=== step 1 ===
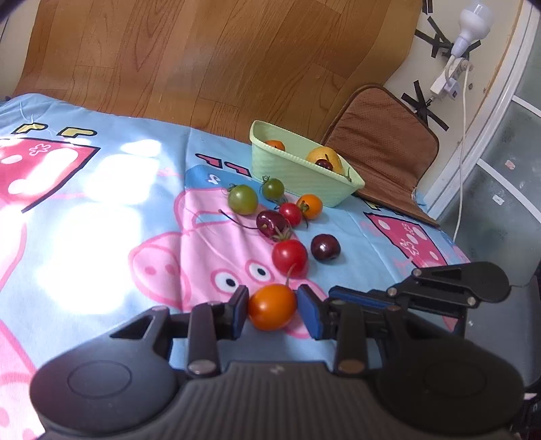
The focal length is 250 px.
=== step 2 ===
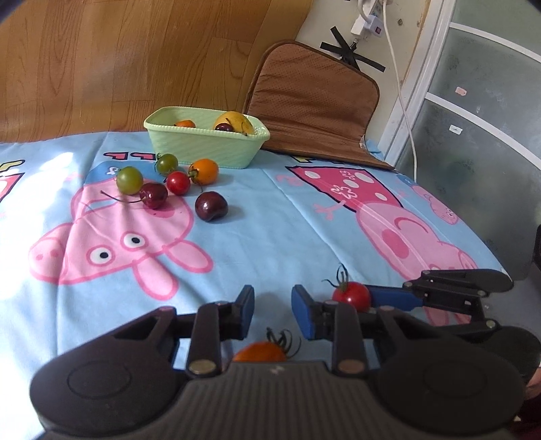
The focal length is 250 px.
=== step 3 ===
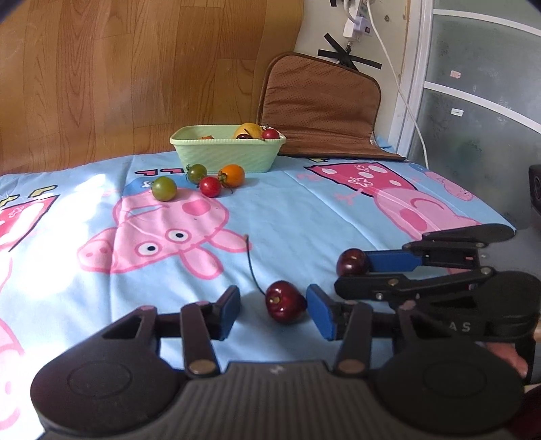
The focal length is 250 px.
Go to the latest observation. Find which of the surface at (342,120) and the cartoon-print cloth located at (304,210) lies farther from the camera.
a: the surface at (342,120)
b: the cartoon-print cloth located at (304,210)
a: the surface at (342,120)
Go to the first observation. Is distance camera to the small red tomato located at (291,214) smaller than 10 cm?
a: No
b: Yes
a: No
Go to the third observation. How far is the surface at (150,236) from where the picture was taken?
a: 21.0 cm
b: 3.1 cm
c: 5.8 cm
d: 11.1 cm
a: 21.0 cm
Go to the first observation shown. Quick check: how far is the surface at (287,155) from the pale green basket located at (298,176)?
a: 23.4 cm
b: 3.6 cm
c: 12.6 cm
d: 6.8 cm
b: 3.6 cm
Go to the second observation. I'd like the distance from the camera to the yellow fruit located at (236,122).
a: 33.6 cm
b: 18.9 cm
a: 33.6 cm
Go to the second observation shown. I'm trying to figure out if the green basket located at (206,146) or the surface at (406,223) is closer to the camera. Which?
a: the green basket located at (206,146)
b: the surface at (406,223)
a: the green basket located at (206,146)
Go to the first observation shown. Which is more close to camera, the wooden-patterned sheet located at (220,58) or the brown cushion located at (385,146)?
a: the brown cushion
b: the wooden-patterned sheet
b: the wooden-patterned sheet
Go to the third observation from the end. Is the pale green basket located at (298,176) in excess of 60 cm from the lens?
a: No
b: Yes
a: No
